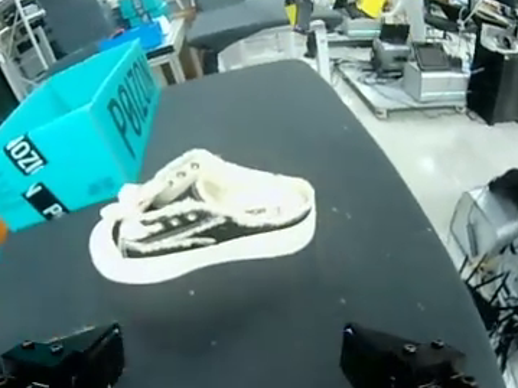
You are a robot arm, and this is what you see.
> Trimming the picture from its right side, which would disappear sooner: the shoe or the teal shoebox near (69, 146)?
the shoe
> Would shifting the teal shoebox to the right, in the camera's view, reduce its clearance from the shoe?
yes
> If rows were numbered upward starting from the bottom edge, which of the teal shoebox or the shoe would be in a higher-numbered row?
the teal shoebox
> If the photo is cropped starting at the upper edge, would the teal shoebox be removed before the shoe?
yes
